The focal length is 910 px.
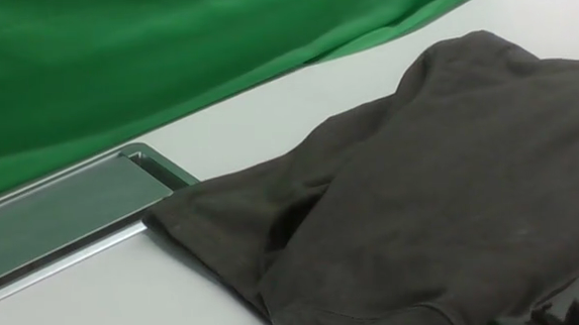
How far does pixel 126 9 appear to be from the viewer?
2.284 ft

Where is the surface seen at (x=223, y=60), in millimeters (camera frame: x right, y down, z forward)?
(-55, -86, 762)

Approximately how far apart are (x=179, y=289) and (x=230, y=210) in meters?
0.062

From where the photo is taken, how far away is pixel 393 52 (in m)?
0.807

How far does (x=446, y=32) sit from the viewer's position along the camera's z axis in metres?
0.836

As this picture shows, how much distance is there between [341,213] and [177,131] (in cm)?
22.3

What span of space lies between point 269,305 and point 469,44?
32.2 centimetres

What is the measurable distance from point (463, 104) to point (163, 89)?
0.780ft

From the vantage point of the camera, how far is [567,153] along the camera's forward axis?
1.857 ft

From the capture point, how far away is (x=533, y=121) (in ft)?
1.995

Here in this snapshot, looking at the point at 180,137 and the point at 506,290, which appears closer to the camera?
the point at 506,290

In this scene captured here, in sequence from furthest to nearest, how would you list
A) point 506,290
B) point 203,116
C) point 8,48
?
point 203,116 → point 8,48 → point 506,290

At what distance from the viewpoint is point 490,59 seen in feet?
2.345

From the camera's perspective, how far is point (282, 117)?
729 mm

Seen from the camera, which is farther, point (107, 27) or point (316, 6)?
point (316, 6)

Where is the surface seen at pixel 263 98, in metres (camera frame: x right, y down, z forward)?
(-0.022, -0.054, 0.765)

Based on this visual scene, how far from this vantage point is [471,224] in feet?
1.684

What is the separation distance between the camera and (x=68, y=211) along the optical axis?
63.8 centimetres

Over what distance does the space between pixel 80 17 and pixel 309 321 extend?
330mm

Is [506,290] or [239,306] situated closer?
[506,290]

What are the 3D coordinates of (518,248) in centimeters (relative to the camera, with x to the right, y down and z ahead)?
(11.4, 4.3, 47.1)

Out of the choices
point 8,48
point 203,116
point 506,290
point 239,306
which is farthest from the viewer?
point 203,116

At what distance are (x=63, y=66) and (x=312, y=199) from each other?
22.8 centimetres
